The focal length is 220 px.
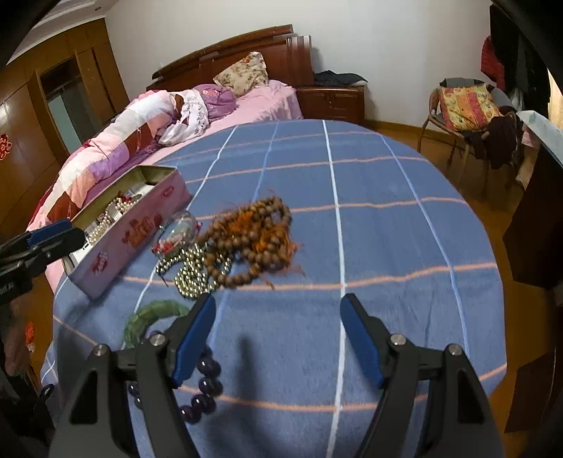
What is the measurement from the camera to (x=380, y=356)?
6.3 centimetres

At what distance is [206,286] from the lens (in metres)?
0.171

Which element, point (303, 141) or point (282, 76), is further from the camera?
point (282, 76)

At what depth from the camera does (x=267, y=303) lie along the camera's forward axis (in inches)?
6.05

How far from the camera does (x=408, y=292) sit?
0.128m

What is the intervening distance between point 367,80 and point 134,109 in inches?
70.29

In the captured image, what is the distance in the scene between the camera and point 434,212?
0.169 metres

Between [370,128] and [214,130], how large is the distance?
145.5 cm

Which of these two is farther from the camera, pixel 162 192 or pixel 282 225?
pixel 162 192

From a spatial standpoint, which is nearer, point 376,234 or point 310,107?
point 376,234

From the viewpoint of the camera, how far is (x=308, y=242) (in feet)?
0.604

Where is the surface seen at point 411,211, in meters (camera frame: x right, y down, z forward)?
(0.132, -0.028, 0.177)

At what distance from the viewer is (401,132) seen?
1.567 metres

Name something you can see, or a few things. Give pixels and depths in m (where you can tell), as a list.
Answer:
- round tabletop [387, 229]: 0.172 m
- green jade bangle [151, 314]
- dark purple bead bracelet [206, 388]
- silver-grey metallic bead chain [194, 271]

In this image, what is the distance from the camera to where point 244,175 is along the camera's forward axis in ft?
0.919

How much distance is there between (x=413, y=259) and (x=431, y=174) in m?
0.142

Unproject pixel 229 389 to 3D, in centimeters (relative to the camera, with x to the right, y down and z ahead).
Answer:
(-2.9, 9.6, 11.4)

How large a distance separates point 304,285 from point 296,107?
1.598 m
